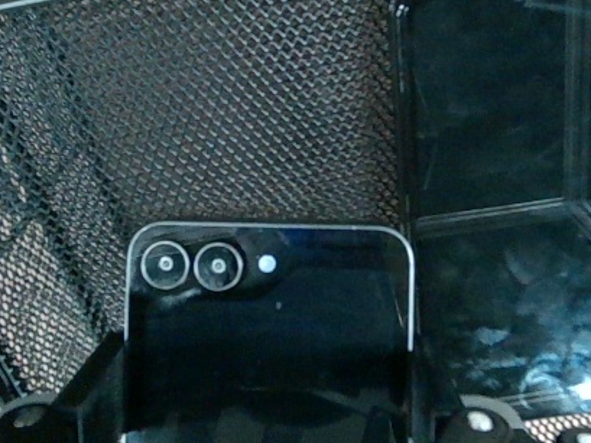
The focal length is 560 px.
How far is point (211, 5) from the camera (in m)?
0.26
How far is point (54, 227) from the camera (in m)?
0.24
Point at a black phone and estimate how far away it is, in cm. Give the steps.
Position in the image: (270, 331)
Endpoints: (126, 359), (406, 365)
Size in the image = √((406 − 126)² + (365 − 359)²) = 280 px
True size ≈ 7.1 cm
Depth = focal length × true size ÷ size in the image = 560 × 7.1 ÷ 280 = 14.2 cm
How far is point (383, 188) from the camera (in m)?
0.31
